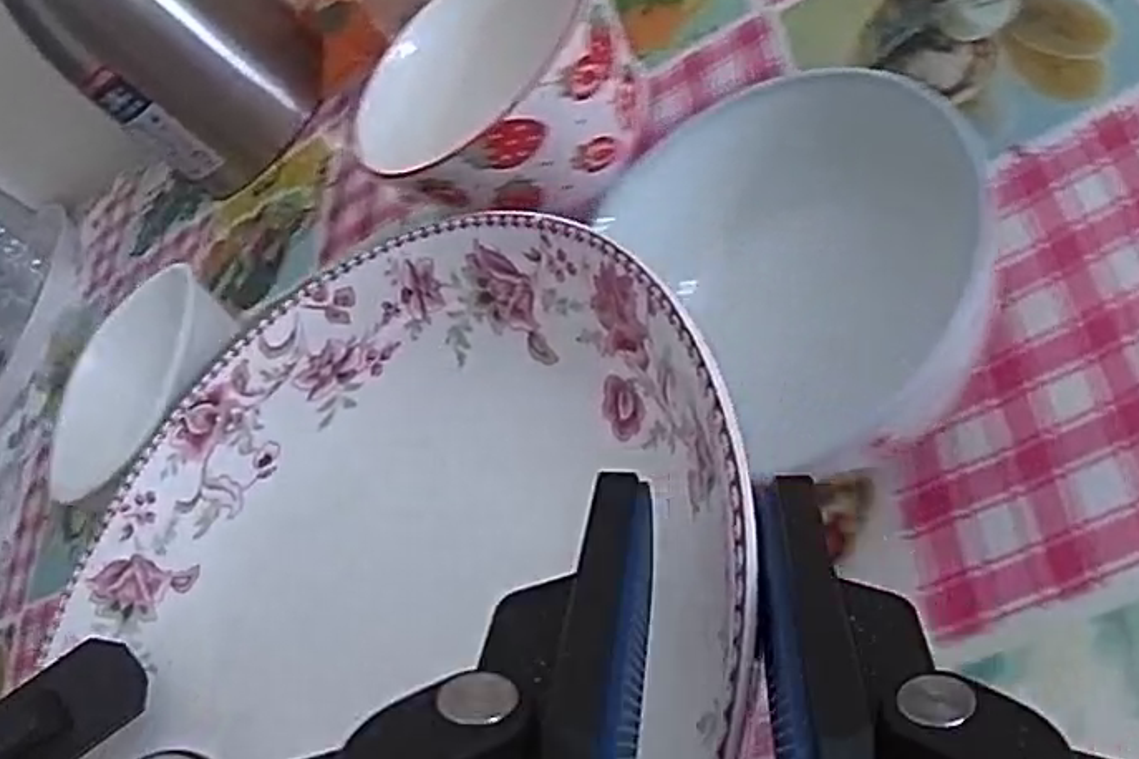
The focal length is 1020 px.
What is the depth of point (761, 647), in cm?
10.3
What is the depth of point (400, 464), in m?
0.20
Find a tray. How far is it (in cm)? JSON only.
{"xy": [22, 355], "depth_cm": 64.5}
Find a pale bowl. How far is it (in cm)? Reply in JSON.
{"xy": [803, 244], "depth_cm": 27.1}
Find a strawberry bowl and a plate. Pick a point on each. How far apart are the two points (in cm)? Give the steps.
Strawberry bowl: pixel (488, 62), depth ≈ 41.5 cm
Plate: pixel (372, 526), depth ≈ 19.5 cm
Difference in the image plane ≈ 13.3 cm
Depth difference = 41.5 − 19.5 = 22.0 cm
Straight-line distance = √(difference in the image plane² + depth difference²) = √(13.3² + 22.0²) = 25.7 cm
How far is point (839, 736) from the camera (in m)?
0.07
